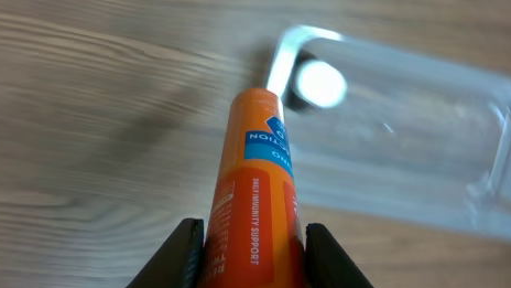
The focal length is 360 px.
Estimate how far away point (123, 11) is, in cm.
33.4
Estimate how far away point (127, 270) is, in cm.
36.1
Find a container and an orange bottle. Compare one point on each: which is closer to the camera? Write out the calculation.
Container: at (454, 147), depth ≈ 40.6 cm
Orange bottle: at (251, 279), depth ≈ 7.2 cm
Comparison: 7.2 < 40.6
Answer: orange bottle
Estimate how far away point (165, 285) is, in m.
0.061
